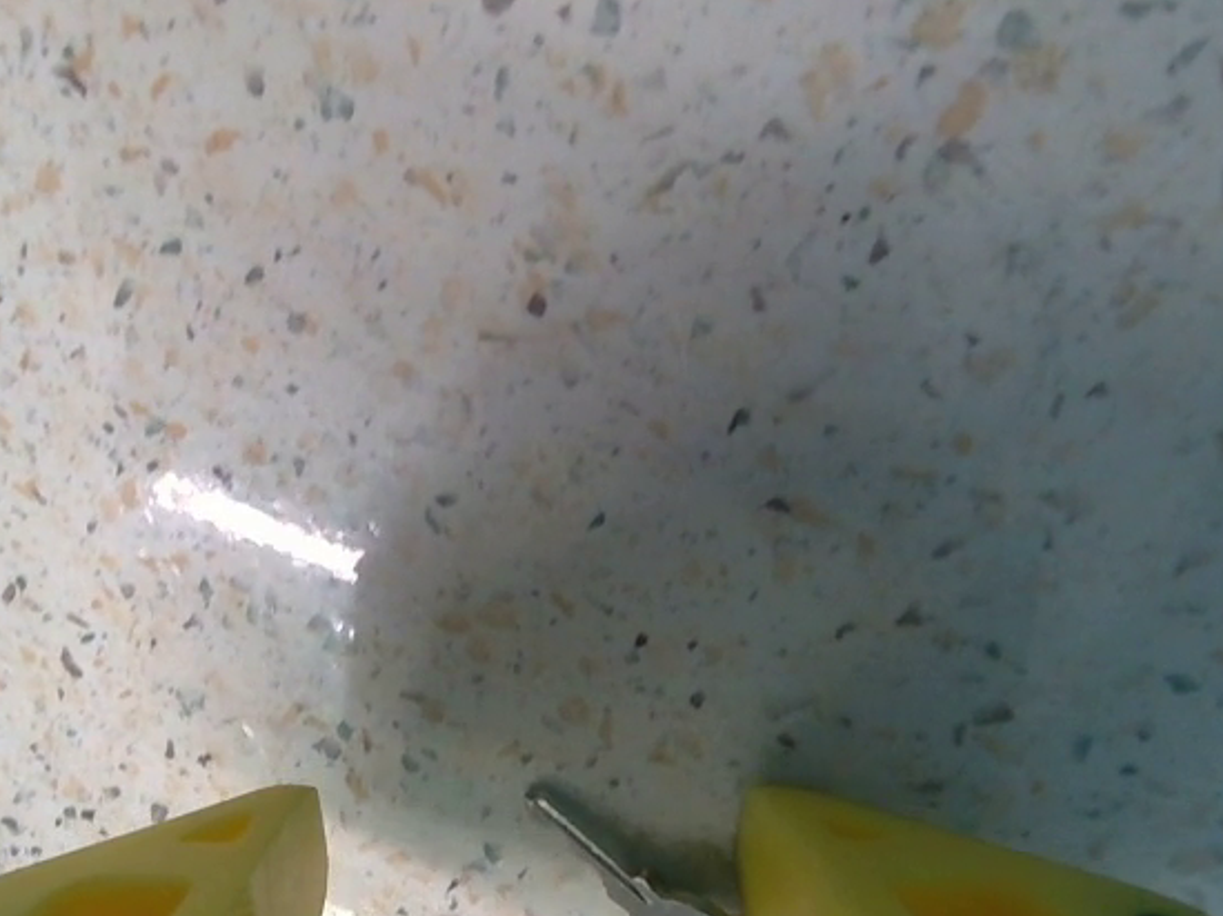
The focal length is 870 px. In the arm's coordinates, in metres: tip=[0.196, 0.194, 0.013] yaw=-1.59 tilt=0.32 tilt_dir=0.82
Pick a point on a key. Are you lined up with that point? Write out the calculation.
Key: pixel (630, 881)
Spot straight below the gripper: (541, 797)
Error right in the image ≈ 0.010 m
Error up in the image ≈ -0.009 m
Image right, in the arm's axes = (cos(yaw), sin(yaw)) = (cos(-1.59), sin(-1.59)) = (-0.019, -1.000)
Image up, in the arm's axes = (-sin(yaw), cos(yaw)) = (1.000, -0.019)
Move = error right · image right + error up · image up = 0.010 · (-0.019, -1.000) + (-0.009) · (1.000, -0.019) = (-0.009, -0.010) m
Target = tip + move = (0.196, 0.194) + (-0.009, -0.010) = (0.187, 0.184) m
Length of the move = √((-0.009)² + (-0.010)²) = 0.013 m
Lined up (within 0.02 m)? 0.013 < 0.02, so yes
